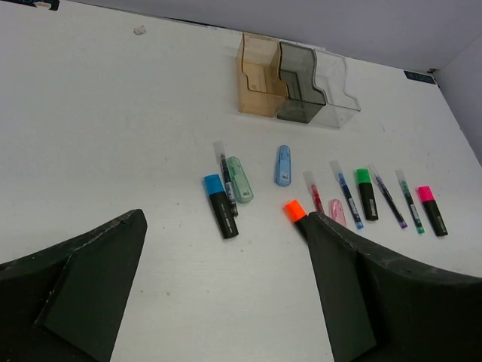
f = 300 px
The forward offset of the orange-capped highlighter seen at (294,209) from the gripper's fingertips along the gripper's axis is 200 mm.
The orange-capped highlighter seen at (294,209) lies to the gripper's right.
